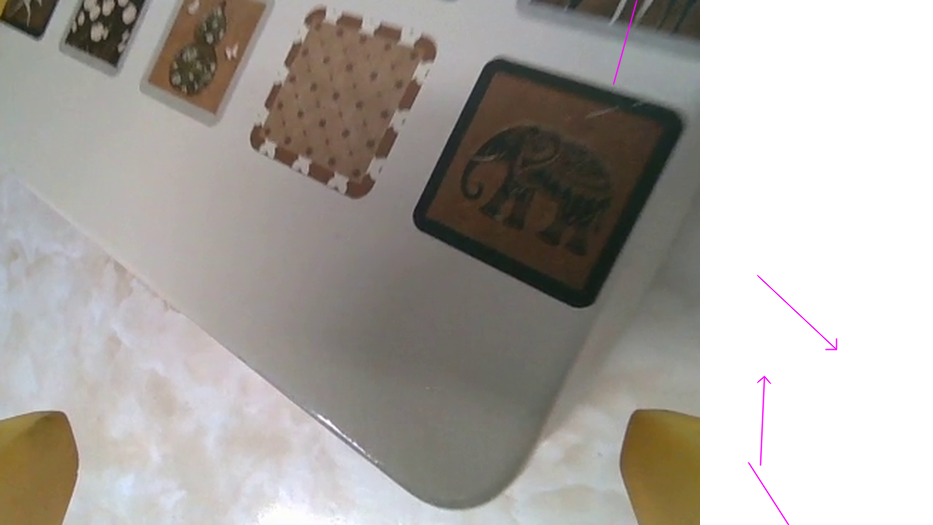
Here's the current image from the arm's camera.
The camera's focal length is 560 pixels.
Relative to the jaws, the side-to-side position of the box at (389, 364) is 0.8 cm to the right.
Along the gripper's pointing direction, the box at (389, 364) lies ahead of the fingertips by 2.2 cm.
